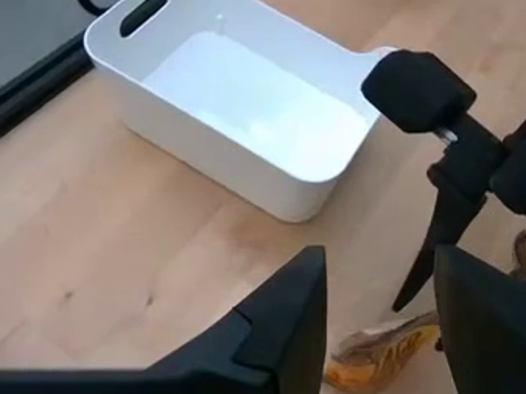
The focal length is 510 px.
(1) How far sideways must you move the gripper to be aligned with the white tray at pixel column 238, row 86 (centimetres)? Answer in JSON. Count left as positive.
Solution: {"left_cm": 8.9}
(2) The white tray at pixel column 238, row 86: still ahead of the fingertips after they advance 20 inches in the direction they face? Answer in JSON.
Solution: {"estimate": false}
